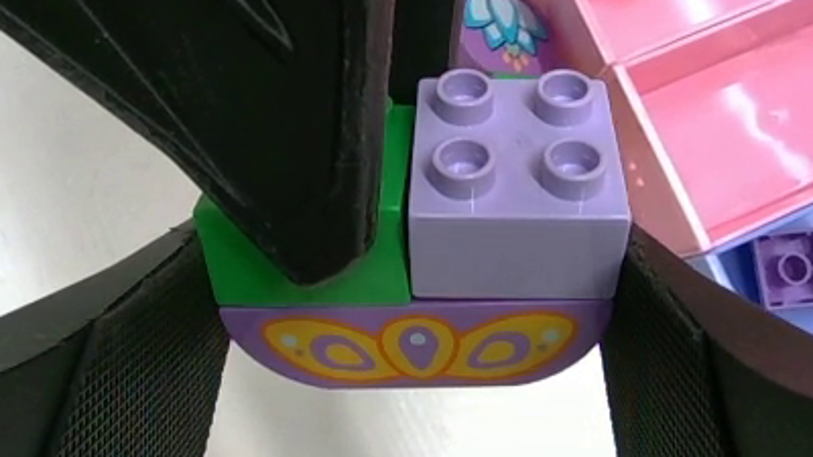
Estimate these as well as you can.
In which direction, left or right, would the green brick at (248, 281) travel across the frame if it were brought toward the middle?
right
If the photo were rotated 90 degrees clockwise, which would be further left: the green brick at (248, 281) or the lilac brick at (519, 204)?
the green brick
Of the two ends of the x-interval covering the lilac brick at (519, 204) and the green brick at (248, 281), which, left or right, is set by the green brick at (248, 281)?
left
